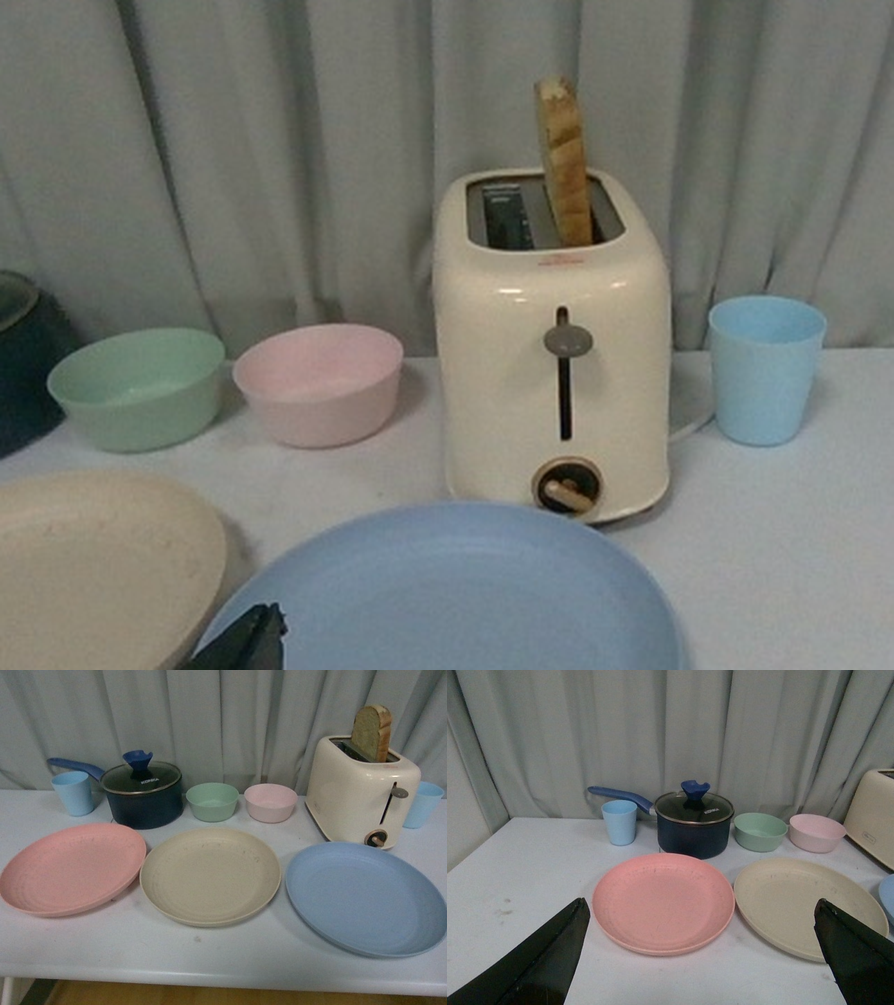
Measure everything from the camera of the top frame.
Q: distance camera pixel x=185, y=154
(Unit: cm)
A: 66.0 centimetres
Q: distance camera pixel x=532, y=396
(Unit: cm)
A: 47.2 centimetres
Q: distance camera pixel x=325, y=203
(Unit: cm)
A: 66.2 centimetres
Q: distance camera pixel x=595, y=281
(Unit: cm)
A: 45.7 centimetres
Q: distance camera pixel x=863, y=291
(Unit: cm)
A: 66.4 centimetres
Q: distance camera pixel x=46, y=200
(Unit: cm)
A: 67.0 centimetres
